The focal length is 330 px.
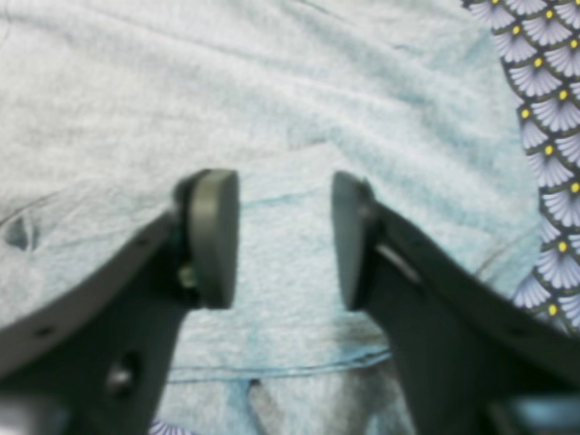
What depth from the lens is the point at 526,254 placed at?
205mm

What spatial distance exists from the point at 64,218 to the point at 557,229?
30.5 centimetres

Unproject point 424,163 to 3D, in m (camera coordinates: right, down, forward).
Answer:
(0.087, -0.035, 0.216)

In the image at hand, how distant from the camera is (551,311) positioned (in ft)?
0.647

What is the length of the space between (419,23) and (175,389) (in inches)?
11.33

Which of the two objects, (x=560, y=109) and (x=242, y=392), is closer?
(x=242, y=392)

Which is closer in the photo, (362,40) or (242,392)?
(242,392)

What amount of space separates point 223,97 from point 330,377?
18.6 centimetres

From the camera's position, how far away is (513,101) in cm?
22.7

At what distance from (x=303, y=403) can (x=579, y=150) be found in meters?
0.236

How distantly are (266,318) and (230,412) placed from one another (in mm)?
53

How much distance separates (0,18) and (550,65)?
1.269ft

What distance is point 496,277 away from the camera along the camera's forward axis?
0.200 meters

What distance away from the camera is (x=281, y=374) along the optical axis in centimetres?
18.5

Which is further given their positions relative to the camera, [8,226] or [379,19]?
[379,19]

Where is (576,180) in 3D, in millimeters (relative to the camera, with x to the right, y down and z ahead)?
(183, -24, 214)

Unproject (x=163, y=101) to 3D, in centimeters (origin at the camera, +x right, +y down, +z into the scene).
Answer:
(-8.4, -7.7, 21.9)

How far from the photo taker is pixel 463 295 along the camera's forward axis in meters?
0.064

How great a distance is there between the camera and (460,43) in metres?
0.236

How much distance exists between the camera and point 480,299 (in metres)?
0.063

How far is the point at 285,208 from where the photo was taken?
207 mm
